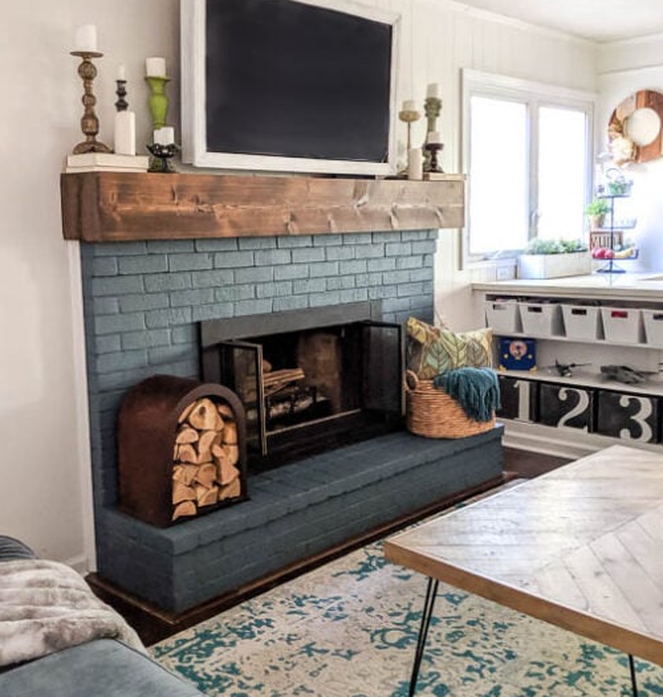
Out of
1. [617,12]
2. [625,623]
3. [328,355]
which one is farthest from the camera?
[617,12]

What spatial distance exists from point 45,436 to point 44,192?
0.82 metres

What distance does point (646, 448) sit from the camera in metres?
4.23

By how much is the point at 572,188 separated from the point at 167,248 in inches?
130

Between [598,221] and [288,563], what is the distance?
3.48 metres

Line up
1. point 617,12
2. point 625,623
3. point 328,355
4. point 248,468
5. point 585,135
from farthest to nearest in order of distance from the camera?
point 585,135
point 617,12
point 328,355
point 248,468
point 625,623

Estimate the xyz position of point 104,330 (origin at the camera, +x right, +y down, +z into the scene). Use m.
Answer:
(-0.78, -0.06, 2.91)

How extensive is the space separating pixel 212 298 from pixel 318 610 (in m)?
1.21

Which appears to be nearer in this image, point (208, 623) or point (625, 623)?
point (625, 623)

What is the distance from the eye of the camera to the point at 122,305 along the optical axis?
9.70ft

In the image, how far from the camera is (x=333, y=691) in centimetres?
229

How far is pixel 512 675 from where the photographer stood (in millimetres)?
2354

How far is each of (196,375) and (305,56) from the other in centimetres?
134

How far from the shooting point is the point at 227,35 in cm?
307

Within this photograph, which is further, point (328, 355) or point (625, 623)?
point (328, 355)

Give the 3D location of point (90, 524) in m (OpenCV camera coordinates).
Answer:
(-0.85, 0.62, 3.04)

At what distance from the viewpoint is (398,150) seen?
13.6ft

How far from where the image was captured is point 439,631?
8.55ft

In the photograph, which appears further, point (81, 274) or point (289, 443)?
point (289, 443)

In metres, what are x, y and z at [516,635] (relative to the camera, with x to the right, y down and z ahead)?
(0.55, 0.86, 2.58)

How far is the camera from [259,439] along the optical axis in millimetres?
3289

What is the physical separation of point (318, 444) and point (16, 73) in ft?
6.03

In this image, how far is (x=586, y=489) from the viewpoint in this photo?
2.71 m
